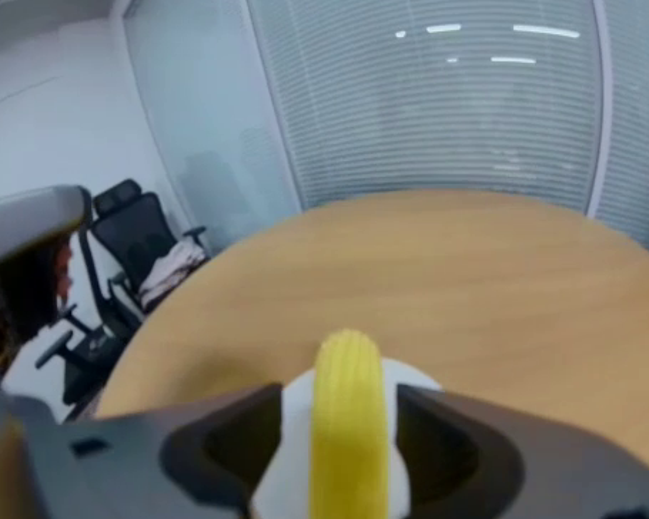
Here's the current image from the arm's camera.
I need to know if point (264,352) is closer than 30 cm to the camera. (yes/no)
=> Yes.
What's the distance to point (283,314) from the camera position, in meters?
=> It's about 0.267 m away.
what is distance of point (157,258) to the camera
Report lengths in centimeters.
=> Roughly 130.2 cm.
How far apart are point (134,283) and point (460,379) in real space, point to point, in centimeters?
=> It's about 169.1 cm.
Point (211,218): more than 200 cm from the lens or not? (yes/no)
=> No.
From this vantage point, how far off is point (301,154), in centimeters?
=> That's 82.7 cm.
